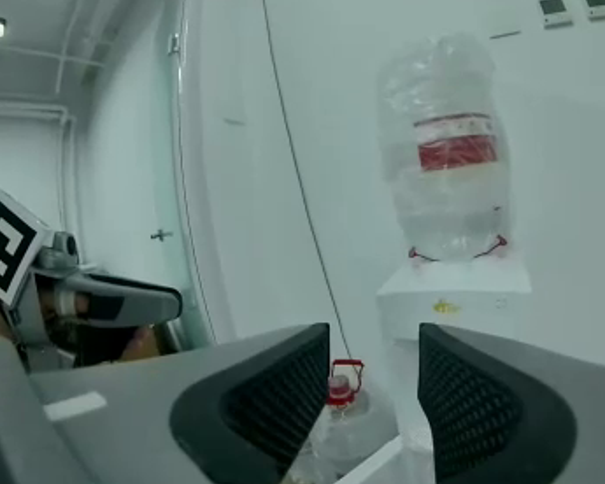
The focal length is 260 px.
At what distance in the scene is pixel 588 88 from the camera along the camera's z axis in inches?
12.78

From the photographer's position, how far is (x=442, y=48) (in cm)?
33.8

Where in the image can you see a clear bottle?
(449, 146)

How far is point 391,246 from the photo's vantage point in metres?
0.761

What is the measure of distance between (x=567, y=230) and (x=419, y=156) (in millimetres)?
455

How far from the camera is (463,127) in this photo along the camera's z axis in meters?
0.383

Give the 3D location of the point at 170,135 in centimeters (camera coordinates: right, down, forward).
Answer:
(-49.1, -36.2, 90.7)

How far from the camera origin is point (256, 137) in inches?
40.33

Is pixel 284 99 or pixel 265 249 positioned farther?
pixel 265 249

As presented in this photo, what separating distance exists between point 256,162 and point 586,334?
49.39 inches

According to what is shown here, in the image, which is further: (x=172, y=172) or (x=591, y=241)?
(x=172, y=172)

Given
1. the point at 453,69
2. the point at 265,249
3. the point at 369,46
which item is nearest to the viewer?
the point at 453,69

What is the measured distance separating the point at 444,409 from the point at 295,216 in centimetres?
90.9

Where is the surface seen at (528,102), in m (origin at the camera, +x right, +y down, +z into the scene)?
(0.546, -0.336, 0.435)

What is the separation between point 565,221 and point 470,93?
0.425 meters

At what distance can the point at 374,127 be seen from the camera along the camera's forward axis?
714mm

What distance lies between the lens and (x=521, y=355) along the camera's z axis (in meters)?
0.061

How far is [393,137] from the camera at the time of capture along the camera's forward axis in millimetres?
467
